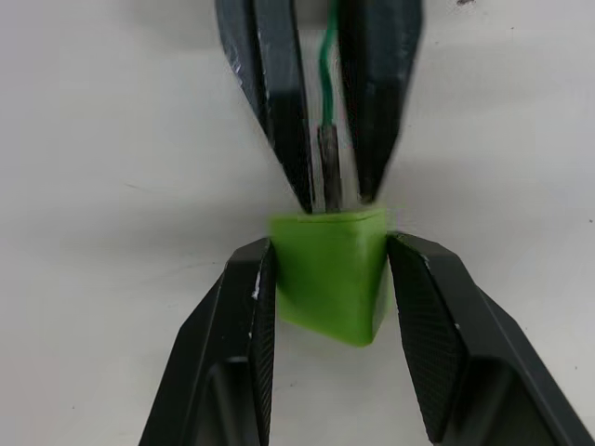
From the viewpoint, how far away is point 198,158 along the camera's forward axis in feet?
0.34

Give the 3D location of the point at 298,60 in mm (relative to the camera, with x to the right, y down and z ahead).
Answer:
(0, -33, 75)

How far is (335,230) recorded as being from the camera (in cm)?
8.4

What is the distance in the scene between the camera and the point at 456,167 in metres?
0.10

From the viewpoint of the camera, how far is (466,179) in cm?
10.4

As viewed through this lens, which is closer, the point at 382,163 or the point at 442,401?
the point at 442,401

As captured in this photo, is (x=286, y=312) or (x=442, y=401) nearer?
(x=442, y=401)

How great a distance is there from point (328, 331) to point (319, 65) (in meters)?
0.07

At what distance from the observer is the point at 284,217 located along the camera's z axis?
0.09m

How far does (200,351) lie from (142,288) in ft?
0.16

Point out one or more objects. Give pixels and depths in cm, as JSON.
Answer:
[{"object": "light green cube", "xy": [329, 270], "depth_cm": 8.6}]

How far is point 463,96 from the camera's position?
0.342 feet

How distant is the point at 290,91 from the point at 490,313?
58 mm

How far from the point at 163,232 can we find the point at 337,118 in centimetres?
5.8

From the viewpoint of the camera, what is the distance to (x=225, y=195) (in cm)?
10.3

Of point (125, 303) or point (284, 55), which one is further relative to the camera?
point (125, 303)

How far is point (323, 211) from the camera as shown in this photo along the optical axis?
10.1cm

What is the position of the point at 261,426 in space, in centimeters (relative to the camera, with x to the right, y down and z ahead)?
(-0.7, 3.8, 6.6)
